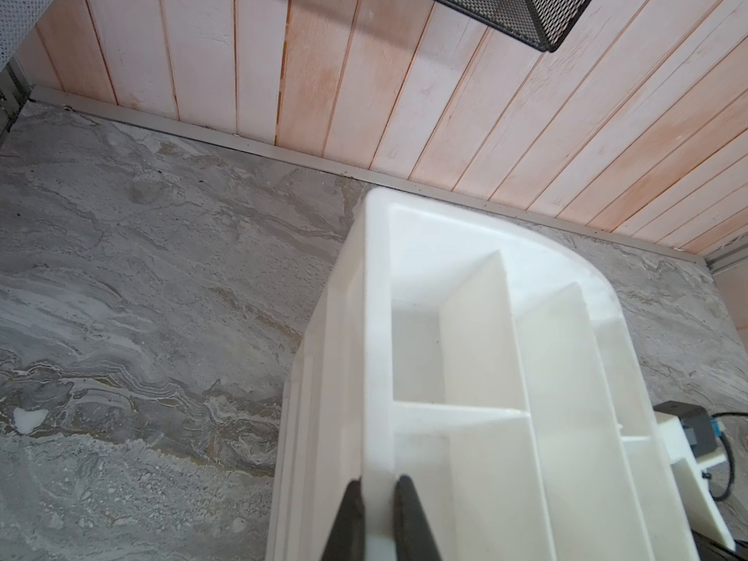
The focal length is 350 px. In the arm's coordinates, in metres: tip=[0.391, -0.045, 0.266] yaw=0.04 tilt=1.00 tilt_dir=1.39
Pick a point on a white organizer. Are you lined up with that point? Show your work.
White organizer: at (533, 477)
Going straight down, the gripper lands at: (286, 496)
Offset right in the image ~ 0.070 m
Offset up in the image ~ 0.005 m
Image right, in the arm's axes = (cos(yaw), sin(yaw)) = (cos(0.04), sin(0.04)) = (0.999, 0.040)
Image up, in the arm's axes = (-sin(yaw), cos(yaw)) = (-0.040, 0.999)
Move = offset right * image right + offset up * image up = 0.070 * (0.999, 0.040) + 0.005 * (-0.040, 0.999) = (0.070, 0.008) m
Target = tip + move = (0.391, -0.045) + (0.070, 0.008) = (0.461, -0.037) m
Distance to move = sqrt(0.070**2 + 0.008**2) = 0.070 m
Lined up (within 0.02 m)? 0.070 >= 0.02, so no
